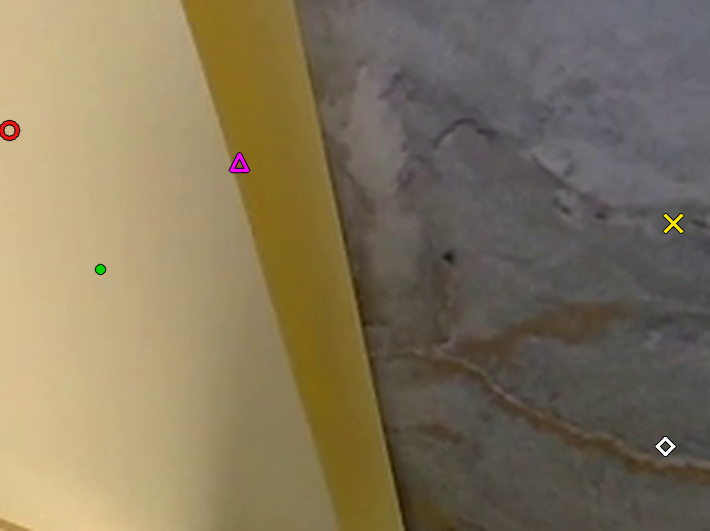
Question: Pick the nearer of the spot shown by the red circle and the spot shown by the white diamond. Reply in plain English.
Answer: The spot shown by the white diamond is nearer the lens.

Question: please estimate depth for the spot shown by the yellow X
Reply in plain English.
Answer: Maybe 2.8 inches.

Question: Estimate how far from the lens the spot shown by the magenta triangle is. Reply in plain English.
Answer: About 3.3 inches from the camera.

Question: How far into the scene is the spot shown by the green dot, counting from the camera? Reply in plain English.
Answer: Roughly 3.9 inches from the viewpoint.

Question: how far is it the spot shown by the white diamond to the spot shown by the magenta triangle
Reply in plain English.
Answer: Straight line: 1.5 inches.

